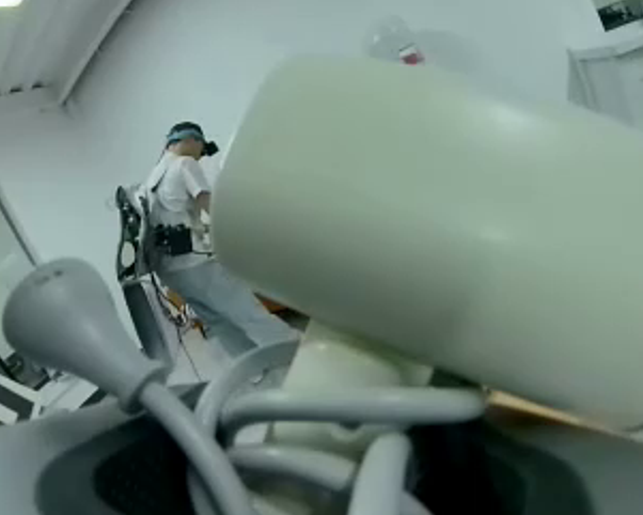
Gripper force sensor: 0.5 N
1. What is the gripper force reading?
0.5 N
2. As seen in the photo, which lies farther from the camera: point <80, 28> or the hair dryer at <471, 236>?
Between point <80, 28> and the hair dryer at <471, 236>, the greater distance from the camera belongs to point <80, 28>.
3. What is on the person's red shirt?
The shirt is white, not red.
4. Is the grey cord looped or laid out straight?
The cord is bunched up in loops.
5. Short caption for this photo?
Hair dryer and looped grey cord up close
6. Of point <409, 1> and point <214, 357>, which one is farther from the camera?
For point <214, 357> versus point <409, 1>, the deeper object is point <214, 357>.
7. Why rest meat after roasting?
Resting lets the juices settle back into the meat, so it stays moist when sliced.
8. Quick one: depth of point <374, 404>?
Along the camera's viewing axis, point <374, 404> is 6cm out.
